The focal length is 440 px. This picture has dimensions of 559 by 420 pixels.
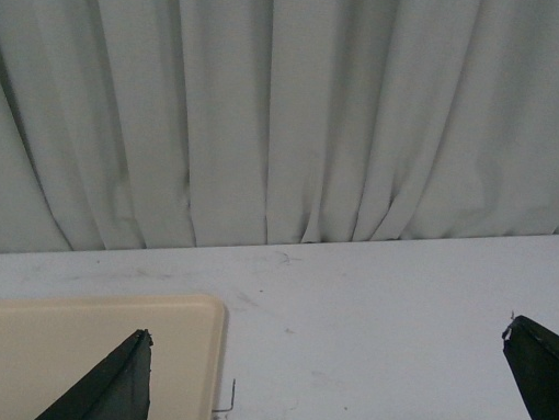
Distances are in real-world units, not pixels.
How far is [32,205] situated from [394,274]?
0.471 m

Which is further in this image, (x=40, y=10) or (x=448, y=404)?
(x=40, y=10)

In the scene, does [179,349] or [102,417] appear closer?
[102,417]

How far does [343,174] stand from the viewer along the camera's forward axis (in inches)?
21.86

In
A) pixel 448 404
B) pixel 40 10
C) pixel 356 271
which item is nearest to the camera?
pixel 448 404

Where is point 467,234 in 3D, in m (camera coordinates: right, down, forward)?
(0.268, 0.035, 0.621)

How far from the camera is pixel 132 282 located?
1.782 ft

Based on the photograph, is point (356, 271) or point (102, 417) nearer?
point (102, 417)

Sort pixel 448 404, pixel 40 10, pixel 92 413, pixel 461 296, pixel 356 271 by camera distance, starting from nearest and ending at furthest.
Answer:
pixel 92 413
pixel 448 404
pixel 40 10
pixel 461 296
pixel 356 271

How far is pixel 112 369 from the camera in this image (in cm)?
8.1

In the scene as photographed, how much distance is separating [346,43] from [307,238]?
0.257 metres

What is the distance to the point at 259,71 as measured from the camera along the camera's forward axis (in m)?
0.476

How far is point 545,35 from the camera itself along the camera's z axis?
467mm

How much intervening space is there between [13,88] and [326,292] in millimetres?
422

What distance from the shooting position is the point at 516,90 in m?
0.500

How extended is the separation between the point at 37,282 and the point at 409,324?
45.6cm

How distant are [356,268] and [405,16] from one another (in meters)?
0.295

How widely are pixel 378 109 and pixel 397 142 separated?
0.156 ft

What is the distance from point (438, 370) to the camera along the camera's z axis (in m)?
0.419

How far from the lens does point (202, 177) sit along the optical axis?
53.5cm

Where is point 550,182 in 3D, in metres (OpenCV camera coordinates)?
(0.350, -0.035, 0.564)

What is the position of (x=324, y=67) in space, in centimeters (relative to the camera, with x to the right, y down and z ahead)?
(4.7, -14.9, 46.5)

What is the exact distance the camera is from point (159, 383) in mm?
403
